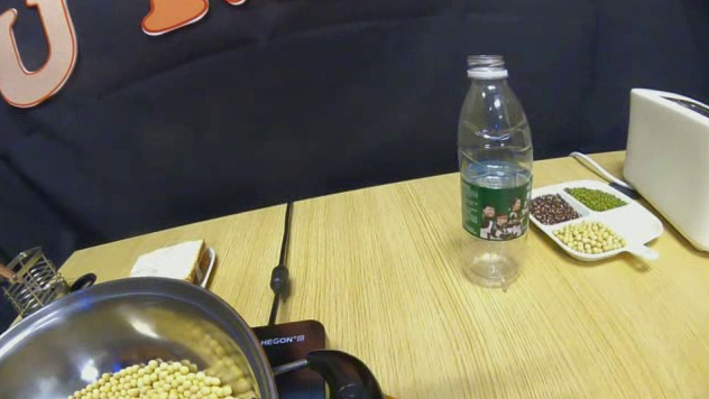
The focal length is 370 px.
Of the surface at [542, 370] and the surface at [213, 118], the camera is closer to the surface at [542, 370].
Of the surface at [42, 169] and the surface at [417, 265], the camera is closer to the surface at [417, 265].
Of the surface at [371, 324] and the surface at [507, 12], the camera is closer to the surface at [371, 324].
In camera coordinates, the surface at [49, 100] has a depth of 489 millimetres.
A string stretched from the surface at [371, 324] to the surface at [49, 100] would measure 724 millimetres.
